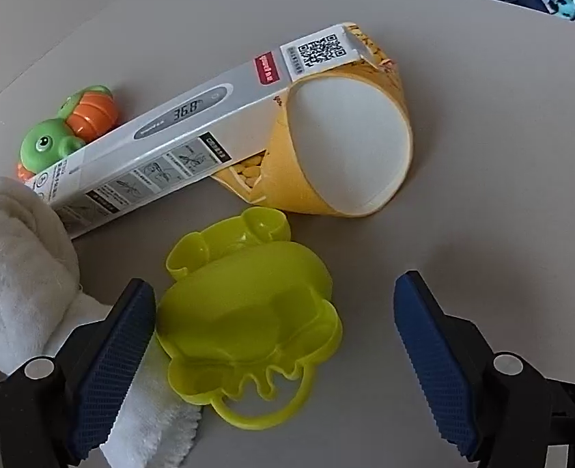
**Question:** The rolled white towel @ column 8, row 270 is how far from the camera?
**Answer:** Around 10.2 centimeters

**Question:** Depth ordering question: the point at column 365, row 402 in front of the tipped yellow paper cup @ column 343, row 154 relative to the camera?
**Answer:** Yes

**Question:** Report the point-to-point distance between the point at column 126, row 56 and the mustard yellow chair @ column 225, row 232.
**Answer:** I don't see the mustard yellow chair anywhere in the frame.

